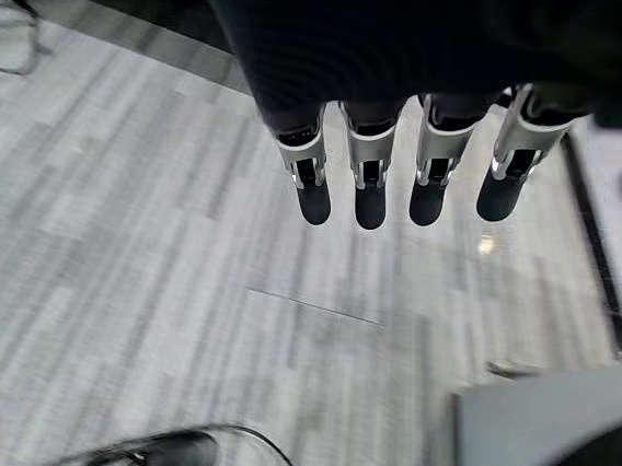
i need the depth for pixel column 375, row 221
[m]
approximately 0.180 meters
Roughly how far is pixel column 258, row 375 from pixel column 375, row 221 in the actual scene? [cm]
approximately 52.1 centimeters
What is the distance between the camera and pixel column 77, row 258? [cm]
approximately 60.8 centimeters
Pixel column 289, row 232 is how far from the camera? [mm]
approximately 781 millimeters
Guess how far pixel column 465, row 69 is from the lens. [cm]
approximately 5.9 centimeters
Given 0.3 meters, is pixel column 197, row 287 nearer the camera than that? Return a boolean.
false
